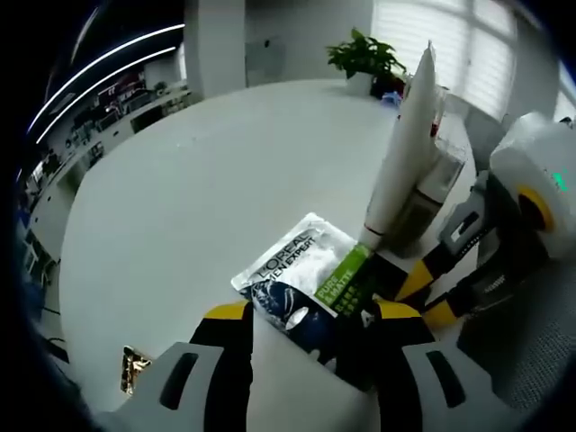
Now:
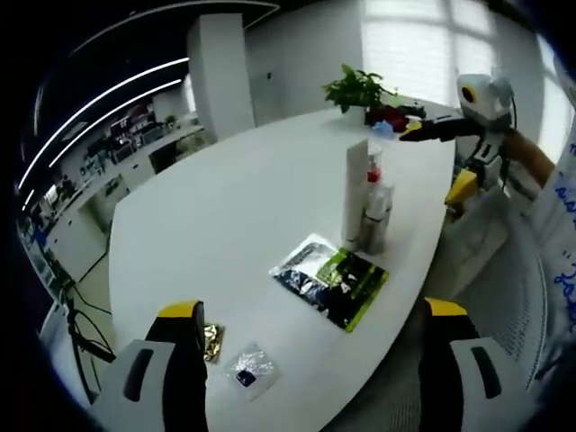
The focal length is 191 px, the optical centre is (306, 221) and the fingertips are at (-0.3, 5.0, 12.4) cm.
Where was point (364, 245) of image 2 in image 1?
[395, 240]
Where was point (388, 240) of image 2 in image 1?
[432, 237]
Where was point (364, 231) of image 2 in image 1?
[402, 219]
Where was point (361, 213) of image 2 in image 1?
[409, 188]
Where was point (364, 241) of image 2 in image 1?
[399, 235]
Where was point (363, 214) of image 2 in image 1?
[412, 190]
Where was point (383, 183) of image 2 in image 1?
[452, 141]
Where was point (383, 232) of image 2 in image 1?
[428, 223]
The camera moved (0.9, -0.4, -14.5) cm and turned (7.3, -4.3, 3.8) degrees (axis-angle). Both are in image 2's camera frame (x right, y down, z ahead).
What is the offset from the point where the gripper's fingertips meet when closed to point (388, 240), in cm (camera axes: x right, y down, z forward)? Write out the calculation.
Same point in image 1: (432, 237)
Lens distortion: too large to triangulate
Depth by eye ≈ 33.5 cm
Right of the camera ≈ 15.4 cm
Down from the camera ≈ 3.5 cm
From the fingertips = (right, down, depth) − fingertips = (15.4, 3.5, 33.5) − (-0.3, 5.0, 12.4) = (15.7, -1.5, 21.1) cm
Would the fingertips close on that exact spot? no
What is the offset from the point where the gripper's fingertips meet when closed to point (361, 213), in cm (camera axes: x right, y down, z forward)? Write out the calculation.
Same point in image 1: (409, 188)
Lens distortion: too large to triangulate
Depth by eye ≈ 26.8 cm
Right of the camera ≈ 7.9 cm
Down from the camera ≈ -1.2 cm
From the fingertips = (right, down, depth) − fingertips = (7.9, -1.2, 26.8) − (-0.3, 5.0, 12.4) = (8.2, -6.2, 14.4) cm
Would the fingertips close on that exact spot? no
